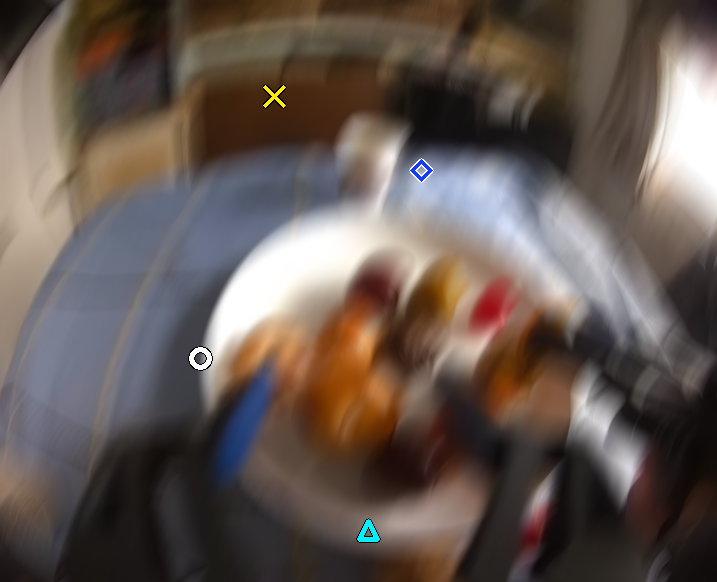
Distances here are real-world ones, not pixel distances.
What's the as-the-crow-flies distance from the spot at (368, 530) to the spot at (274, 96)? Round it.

Approx. 1.18 metres.

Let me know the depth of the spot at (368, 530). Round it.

Approx. 0.09 metres.

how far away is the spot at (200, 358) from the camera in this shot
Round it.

Approx. 0.17 metres.

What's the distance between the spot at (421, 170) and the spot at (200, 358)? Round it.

Approx. 0.39 metres.

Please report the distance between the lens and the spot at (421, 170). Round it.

Approx. 0.40 metres.

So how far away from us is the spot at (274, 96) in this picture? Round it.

Approx. 0.82 metres.

